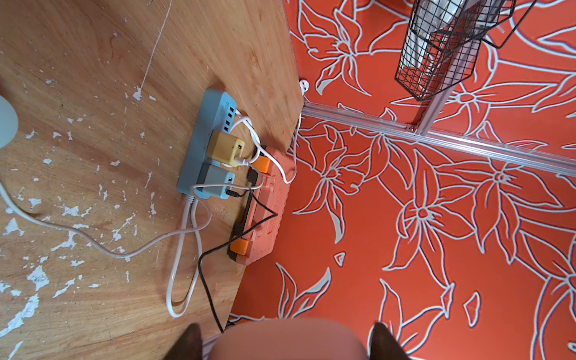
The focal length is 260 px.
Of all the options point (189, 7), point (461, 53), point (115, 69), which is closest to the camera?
point (115, 69)

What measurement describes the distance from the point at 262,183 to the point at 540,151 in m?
0.831

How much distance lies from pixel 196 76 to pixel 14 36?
20.3 cm

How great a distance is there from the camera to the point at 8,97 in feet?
0.636

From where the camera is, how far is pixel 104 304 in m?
0.316

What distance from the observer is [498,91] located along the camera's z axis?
0.634 meters

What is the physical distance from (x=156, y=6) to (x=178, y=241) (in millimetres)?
286

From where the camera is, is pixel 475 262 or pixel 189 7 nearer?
pixel 189 7

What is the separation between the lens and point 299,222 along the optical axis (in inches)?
34.07

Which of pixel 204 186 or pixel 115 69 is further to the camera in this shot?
pixel 204 186

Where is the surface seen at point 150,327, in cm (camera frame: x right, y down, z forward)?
(-22.5, 22.6, 41.0)

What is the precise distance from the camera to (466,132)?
81.5 cm

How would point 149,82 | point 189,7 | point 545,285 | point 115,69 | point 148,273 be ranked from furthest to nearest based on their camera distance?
point 545,285, point 148,273, point 189,7, point 149,82, point 115,69

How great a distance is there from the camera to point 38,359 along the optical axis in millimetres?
254

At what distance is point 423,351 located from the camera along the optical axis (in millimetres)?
683

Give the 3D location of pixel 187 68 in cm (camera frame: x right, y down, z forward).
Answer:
(-13.7, -14.3, 35.7)

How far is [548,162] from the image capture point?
0.781 meters

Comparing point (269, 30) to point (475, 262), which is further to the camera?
point (475, 262)

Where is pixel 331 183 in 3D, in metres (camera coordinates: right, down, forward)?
(0.150, 0.013, 0.890)

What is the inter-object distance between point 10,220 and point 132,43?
0.190 m

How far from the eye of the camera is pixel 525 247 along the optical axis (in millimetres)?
726

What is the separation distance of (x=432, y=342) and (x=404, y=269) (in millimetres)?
185

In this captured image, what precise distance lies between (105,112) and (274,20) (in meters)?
0.419
